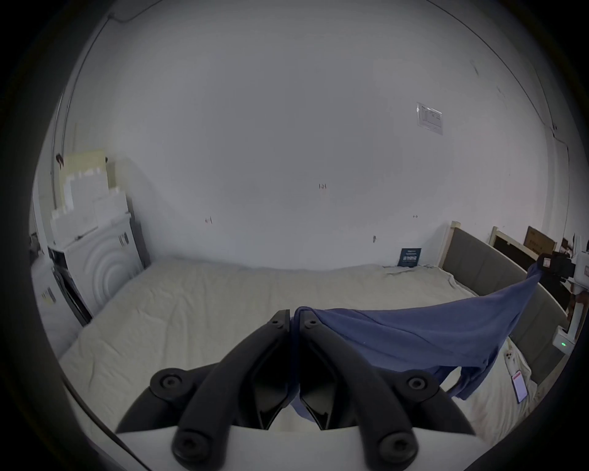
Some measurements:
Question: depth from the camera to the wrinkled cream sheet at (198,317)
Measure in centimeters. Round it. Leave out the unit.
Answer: 58

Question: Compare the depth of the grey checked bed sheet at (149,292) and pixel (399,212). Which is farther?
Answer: No grey checked bed sheet visible.

